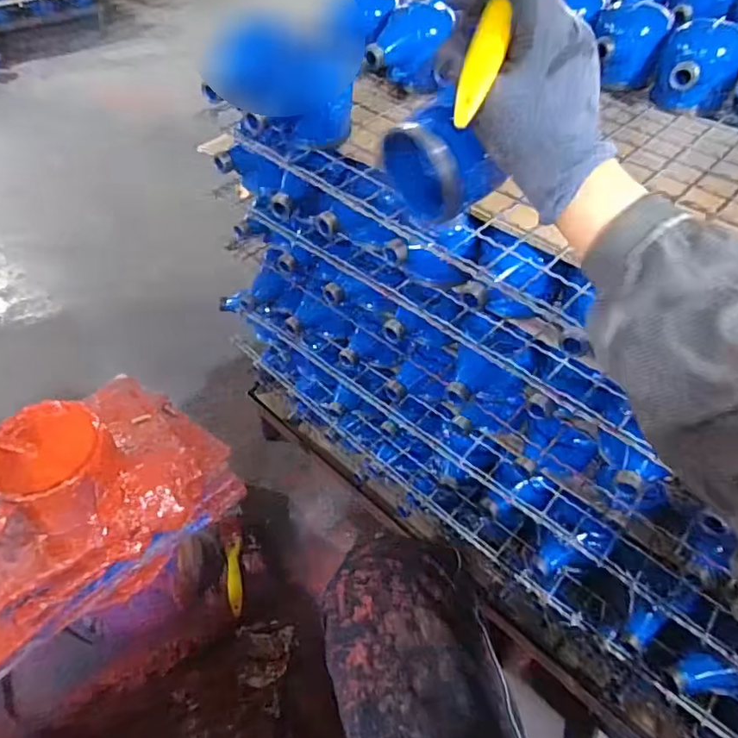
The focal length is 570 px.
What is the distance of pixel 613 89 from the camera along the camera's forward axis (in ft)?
2.234

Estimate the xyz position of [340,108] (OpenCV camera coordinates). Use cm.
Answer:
(-3.3, -28.0, 59.8)

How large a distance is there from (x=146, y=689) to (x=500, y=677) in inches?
22.41

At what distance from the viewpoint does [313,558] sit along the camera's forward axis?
1040mm

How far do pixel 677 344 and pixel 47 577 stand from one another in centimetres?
69.7

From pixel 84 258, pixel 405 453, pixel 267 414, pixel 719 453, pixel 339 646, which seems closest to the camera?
pixel 719 453

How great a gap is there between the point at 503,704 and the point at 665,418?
32.2 centimetres

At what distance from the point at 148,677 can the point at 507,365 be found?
0.706m

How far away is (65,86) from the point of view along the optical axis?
236.9 cm

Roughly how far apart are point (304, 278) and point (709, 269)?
1.758 ft

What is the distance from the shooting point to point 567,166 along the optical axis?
32.2 cm

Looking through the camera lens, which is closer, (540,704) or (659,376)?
(659,376)

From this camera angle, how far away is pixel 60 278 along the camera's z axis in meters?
1.535

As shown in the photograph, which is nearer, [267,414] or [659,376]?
[659,376]

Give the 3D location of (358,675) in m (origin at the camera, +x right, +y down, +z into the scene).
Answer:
(-0.011, 0.273, 0.512)

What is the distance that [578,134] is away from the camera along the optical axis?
12.68 inches

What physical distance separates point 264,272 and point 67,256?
1099mm

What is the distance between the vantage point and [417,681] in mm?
491

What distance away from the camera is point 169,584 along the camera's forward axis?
0.818m

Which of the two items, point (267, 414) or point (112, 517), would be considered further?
point (267, 414)

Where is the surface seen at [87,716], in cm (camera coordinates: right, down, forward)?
(-41.5, 50.8, 82.6)

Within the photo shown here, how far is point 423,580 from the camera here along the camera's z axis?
530 mm

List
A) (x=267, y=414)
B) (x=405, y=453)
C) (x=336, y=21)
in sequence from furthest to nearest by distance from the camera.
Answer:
1. (x=267, y=414)
2. (x=405, y=453)
3. (x=336, y=21)
